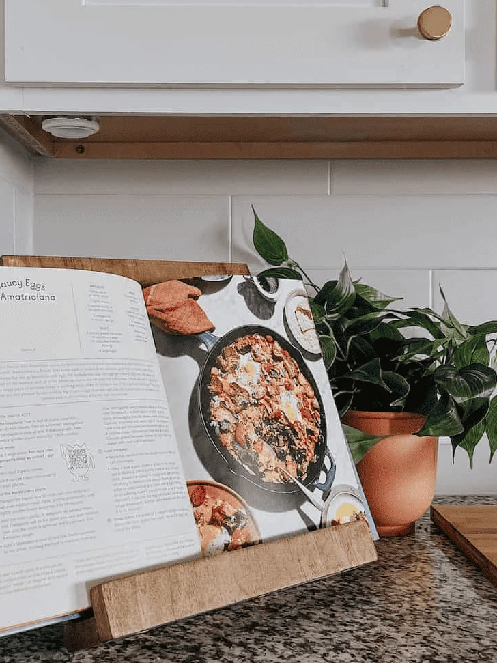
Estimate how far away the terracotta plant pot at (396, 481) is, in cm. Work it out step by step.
Endpoints: (377, 412), (408, 533)
True size ≈ 15.7 cm
Size in pixels = √((408 − 377)² + (533 − 412)²) = 125 px
Focal length ≈ 810 px
Depth = focal length × true size / size in pixels = 810 × 15.7 / 125 = 101.7 cm
